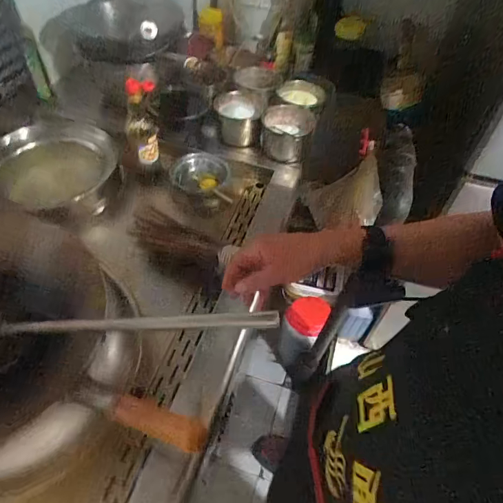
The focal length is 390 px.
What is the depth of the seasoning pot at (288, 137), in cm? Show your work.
Edges: (288, 104), (288, 164)
Actual size ≈ 15.0 cm
Size in pixels = 164 - 104 = 60 px
Distance from the camera = focal length × actual size / size in pixels = 390 × 15.0 / 60 = 97.5 cm
